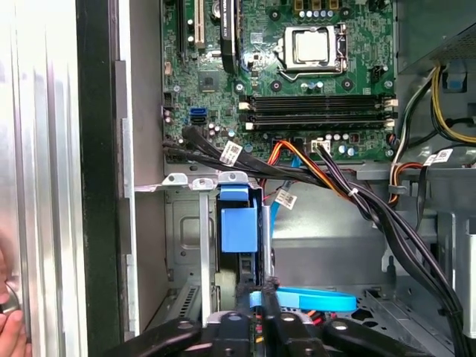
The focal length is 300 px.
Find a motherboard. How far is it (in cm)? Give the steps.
Pixel: (262, 72)
Opposite edges: (163, 80), (393, 80)
Apparent span = 393 - 163 = 230 px
Physical span: about 24.6 cm
Depth = focal length * physical span / apparent span = 300 * 24.6 / 230 = 32.1 cm
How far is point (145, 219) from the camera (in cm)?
25.6
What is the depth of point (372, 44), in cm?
31.0
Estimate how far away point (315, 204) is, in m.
0.332
